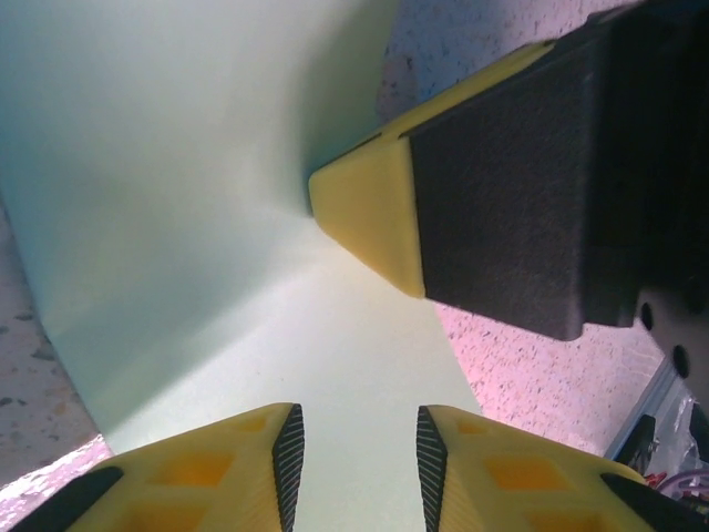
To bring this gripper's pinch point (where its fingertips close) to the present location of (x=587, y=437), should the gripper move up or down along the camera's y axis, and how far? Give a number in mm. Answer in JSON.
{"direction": "down", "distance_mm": 97}

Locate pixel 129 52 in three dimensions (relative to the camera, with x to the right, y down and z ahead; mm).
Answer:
(-43, -41, 82)

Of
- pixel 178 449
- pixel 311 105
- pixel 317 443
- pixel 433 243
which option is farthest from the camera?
pixel 317 443

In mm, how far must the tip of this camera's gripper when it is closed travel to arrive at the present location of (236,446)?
32

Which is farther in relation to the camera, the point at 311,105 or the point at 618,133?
the point at 311,105

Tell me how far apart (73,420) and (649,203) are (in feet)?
0.396

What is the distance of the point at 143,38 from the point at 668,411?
2.127 ft

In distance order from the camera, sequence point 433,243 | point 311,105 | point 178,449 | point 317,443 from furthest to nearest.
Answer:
point 317,443 > point 311,105 > point 433,243 > point 178,449

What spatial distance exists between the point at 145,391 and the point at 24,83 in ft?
0.214

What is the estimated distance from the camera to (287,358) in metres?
0.122

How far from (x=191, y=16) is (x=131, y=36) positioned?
1.3 centimetres

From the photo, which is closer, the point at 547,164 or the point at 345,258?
the point at 547,164

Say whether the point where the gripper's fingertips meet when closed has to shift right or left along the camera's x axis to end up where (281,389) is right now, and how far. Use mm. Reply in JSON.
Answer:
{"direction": "left", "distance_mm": 22}

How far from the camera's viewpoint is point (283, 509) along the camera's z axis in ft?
0.244

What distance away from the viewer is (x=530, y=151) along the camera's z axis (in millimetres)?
74

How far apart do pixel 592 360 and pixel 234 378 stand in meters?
0.273

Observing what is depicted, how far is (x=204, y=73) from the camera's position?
9.2cm

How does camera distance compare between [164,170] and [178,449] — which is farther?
[164,170]

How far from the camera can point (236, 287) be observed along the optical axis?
107 millimetres

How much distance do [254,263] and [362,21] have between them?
0.072 m

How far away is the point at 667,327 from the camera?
85 mm

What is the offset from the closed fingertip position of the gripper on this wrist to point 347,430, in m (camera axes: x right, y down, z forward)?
(-0.004, 0.021, 0.051)

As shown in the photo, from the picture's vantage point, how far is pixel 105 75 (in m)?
0.080

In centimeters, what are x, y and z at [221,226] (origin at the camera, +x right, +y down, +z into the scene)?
(-3.1, -0.9, 10.1)

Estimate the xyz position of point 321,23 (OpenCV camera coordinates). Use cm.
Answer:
(-0.8, -6.1, 10.8)

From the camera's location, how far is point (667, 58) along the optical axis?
2.68 inches

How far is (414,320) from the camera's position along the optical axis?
0.516ft
